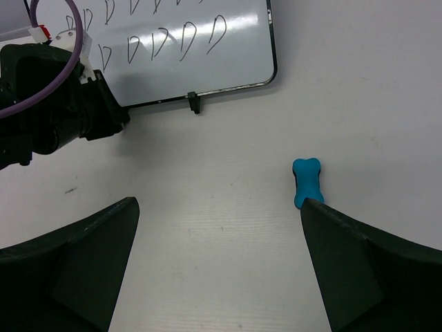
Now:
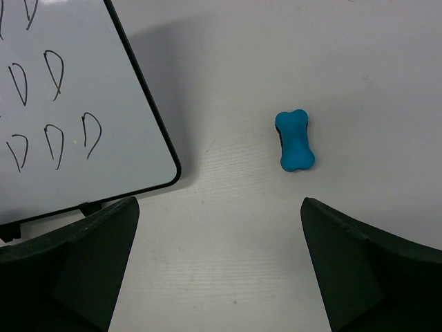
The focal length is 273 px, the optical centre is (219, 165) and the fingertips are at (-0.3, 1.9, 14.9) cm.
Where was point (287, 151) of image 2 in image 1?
[300, 191]
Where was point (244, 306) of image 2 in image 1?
[248, 330]
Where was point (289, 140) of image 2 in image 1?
[303, 182]
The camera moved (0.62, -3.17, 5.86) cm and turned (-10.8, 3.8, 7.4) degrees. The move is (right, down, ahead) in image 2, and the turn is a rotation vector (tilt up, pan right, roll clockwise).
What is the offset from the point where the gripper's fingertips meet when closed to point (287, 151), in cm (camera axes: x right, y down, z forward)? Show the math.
Same point in image 1: (300, 191)
Lens distortion: small
Without the rotation = (300, 191) rotated by (10.8, -3.8, -7.4) degrees = (280, 130)
Shift in y = 130 - 151 = -21 px
Pixels from centre = 130 - 165 = -35 px
Depth = (focal length · move down - pixels from centre · move ahead) / shift = (273 · (-3.17) - (-35) · 5.86) / (-21) = (-865.41 - (-205.1)) / (-21) = -660.31 / (-21) = 31.4 cm
Right of the camera = (x - centre x) · depth / focal length = (287 - 219) · 31.4 / 273 = 7.8 cm
Down from the camera = (y - centre y) · depth / focal length = (151 - 165) · 31.4 / 273 = -1.6 cm
Offset = (right, down, depth) - fingertips = (7.8, -1.6, 31.4) - (-0.3, 1.9, 14.9) = (8.1, -3.5, 16.5) cm
Between the fingers? no
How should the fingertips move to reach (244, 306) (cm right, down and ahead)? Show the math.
Same point in image 1: (248, 330)
Lens distortion: small
Without the rotation = (248, 330) rotated by (10.8, -3.8, -7.4) degrees = (244, 262)
Shift in y = 262 - 306 = -44 px
Pixels from centre = 262 - 165 = 97 px
Depth = (focal length · move down - pixels from centre · move ahead) / shift = (273 · (-3.17) - 97 · 5.86) / (-44) = (-865.41 - 568.42) / (-44) = -1433.83 / (-44) = 32.6 cm
Right of the camera ≈ 3.0 cm
Down from the camera ≈ 17.1 cm
Offset = (right, down, depth) - fingertips = (3.0, 17.1, 32.6) - (-0.3, 1.9, 14.9) = (3.3, 15.2, 17.7) cm
Between the fingers? no
